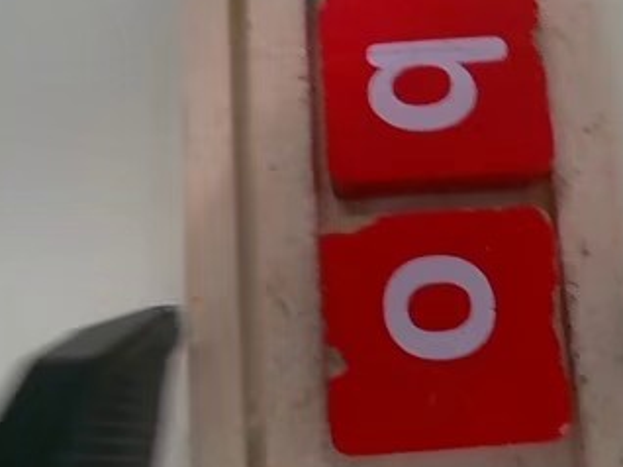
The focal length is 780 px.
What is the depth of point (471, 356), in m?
0.094
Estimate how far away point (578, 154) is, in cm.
10.4
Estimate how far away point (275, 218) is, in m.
0.103
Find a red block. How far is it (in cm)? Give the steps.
Position in the image: (437, 299)
Endpoints: (435, 212), (452, 448)
Apparent size = √((452 − 435)² + (448 − 212)²) = 237 px
True size ≈ 2.9 cm
Distance from the camera = focal length × true size ÷ apparent size = 780 × 2.9 ÷ 237 = 9.5 cm
